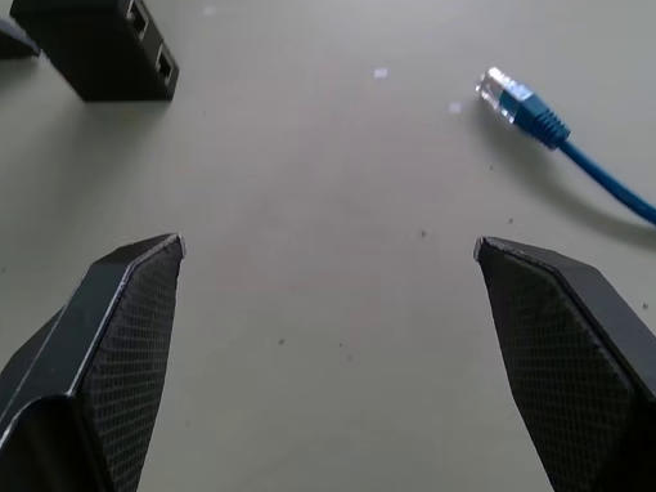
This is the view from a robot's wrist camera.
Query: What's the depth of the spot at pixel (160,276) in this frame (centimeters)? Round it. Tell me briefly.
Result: The depth of the spot at pixel (160,276) is 9 cm.
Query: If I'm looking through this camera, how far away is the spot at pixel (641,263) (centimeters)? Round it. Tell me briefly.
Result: Looking through the camera, the spot at pixel (641,263) is about 18 cm away.
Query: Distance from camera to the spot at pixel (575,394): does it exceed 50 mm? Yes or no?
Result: yes
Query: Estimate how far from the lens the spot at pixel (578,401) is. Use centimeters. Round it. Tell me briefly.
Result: The distance from the camera to the spot at pixel (578,401) is 7 cm.
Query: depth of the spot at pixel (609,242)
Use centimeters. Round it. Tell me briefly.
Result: The spot at pixel (609,242) sits 18 cm from the camera.
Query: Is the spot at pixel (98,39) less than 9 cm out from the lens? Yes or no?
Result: no
